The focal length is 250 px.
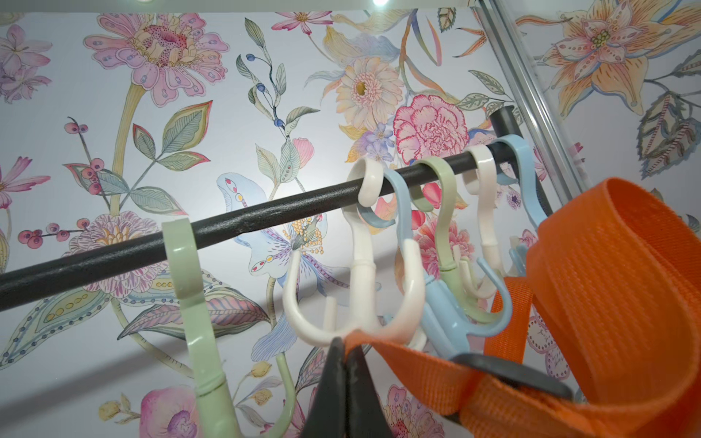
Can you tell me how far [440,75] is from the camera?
1.615 feet

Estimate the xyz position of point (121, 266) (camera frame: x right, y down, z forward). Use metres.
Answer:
(-0.119, 0.026, 0.129)

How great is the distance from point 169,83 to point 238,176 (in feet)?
0.515

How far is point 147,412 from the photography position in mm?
261

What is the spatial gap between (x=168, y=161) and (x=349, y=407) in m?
0.367

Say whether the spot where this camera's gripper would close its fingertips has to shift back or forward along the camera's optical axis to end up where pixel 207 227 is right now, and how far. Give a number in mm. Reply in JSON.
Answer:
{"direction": "forward", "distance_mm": 45}

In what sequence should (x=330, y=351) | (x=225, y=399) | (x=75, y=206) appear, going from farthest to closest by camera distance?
(x=75, y=206), (x=225, y=399), (x=330, y=351)

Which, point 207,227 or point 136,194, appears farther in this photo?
point 136,194

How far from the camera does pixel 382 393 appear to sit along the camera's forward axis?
33.2cm

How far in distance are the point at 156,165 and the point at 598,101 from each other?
0.715m

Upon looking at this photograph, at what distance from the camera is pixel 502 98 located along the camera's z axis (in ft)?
1.716

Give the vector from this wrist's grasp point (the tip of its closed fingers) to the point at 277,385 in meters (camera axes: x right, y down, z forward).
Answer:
(-0.085, 0.148, 0.206)

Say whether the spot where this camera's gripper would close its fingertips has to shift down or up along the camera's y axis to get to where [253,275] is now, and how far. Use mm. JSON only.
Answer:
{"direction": "down", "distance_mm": 26}

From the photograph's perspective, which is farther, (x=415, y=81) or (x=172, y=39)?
(x=415, y=81)

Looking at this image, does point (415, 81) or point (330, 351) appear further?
point (415, 81)

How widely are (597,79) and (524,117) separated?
11.6 centimetres

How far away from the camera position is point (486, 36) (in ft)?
1.805

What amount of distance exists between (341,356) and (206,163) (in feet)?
1.105

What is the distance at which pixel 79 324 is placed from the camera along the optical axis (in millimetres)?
263

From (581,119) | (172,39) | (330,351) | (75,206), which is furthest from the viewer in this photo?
(581,119)

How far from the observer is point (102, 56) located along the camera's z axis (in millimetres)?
327

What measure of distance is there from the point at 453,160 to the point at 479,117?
0.369 metres

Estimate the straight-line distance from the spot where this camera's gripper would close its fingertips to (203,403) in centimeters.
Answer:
8.7

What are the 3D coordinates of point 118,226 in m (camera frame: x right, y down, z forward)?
(-0.273, 0.014, 0.292)

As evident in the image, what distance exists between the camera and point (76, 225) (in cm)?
28.1

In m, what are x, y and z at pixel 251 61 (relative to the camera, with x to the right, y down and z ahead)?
(-0.151, -0.225, 0.389)

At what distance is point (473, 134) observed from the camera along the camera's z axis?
0.483 meters
